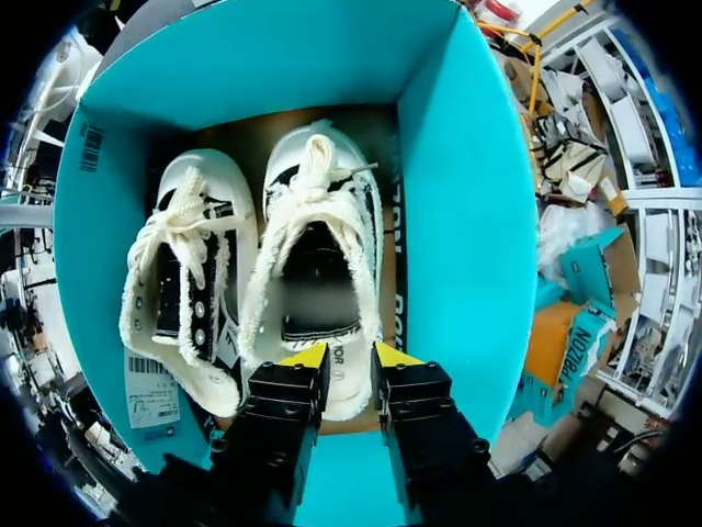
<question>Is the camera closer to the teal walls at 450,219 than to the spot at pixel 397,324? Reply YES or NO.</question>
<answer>YES.</answer>
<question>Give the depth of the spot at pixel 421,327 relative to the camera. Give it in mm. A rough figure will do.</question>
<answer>179 mm.</answer>
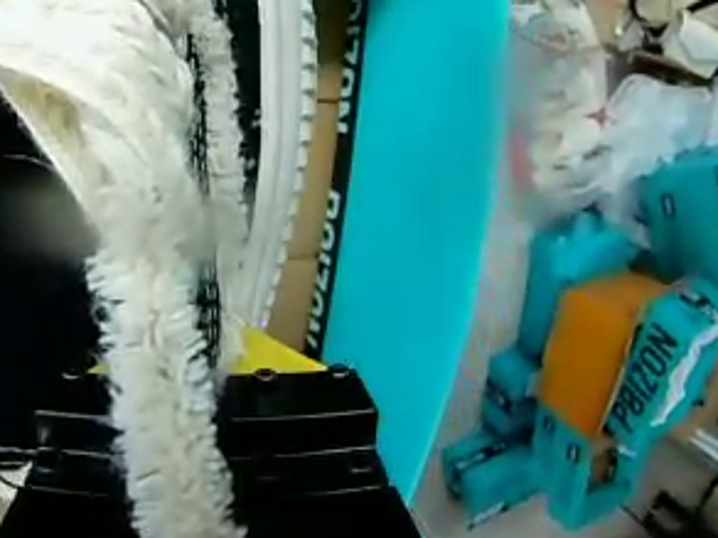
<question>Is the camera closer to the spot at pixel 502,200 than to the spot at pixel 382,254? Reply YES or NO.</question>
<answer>NO.</answer>
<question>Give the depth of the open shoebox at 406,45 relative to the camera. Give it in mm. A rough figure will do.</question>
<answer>269 mm.</answer>
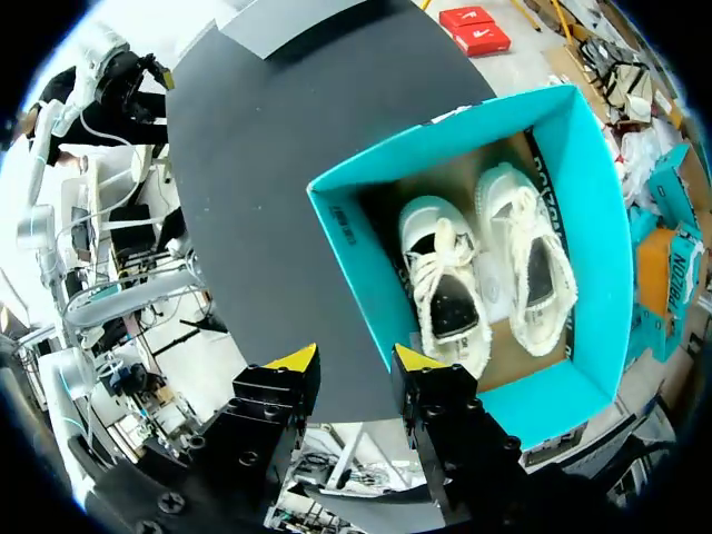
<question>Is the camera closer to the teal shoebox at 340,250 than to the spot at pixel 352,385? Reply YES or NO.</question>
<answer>YES.</answer>
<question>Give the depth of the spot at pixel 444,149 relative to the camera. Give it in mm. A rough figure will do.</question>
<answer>226 mm.</answer>
